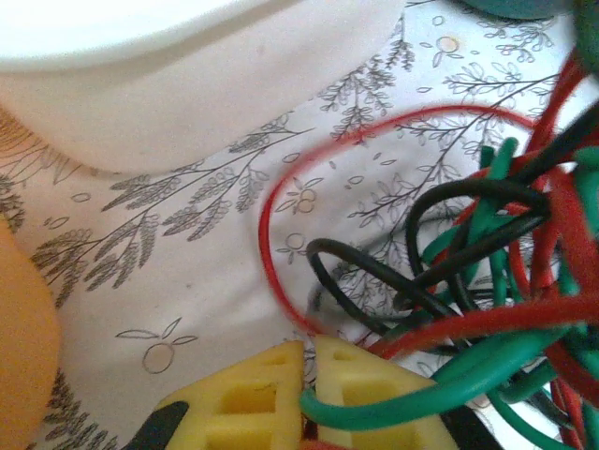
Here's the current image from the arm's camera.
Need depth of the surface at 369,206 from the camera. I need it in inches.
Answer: Roughly 4.8 inches.
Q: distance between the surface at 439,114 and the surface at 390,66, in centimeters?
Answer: I'd say 2.8 centimeters.
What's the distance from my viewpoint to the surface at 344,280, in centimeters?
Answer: It's 11.3 centimeters away.
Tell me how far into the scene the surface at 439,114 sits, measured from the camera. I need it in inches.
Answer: 5.4 inches or so.
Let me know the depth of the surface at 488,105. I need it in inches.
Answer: Maybe 5.6 inches.
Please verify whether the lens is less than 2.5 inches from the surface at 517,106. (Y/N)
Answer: N
